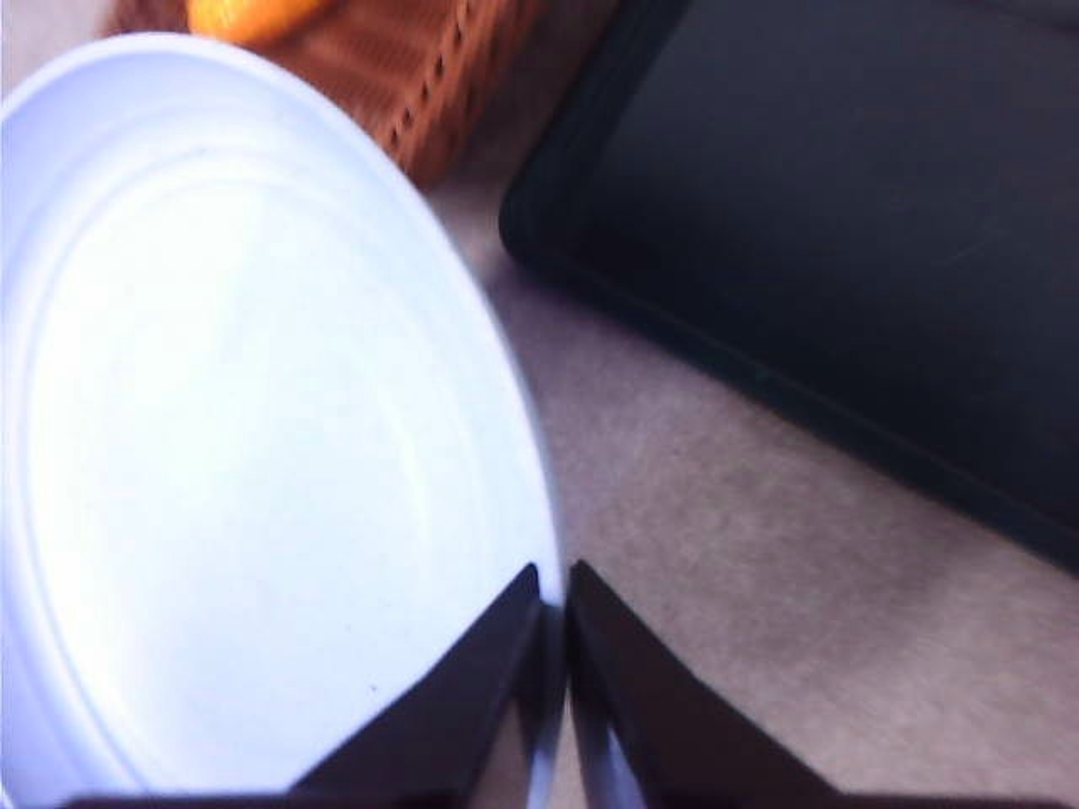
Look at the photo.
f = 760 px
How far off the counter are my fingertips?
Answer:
~14.7 cm
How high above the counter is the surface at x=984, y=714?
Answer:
~0.0 cm
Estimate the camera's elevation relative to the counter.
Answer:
~26.4 cm
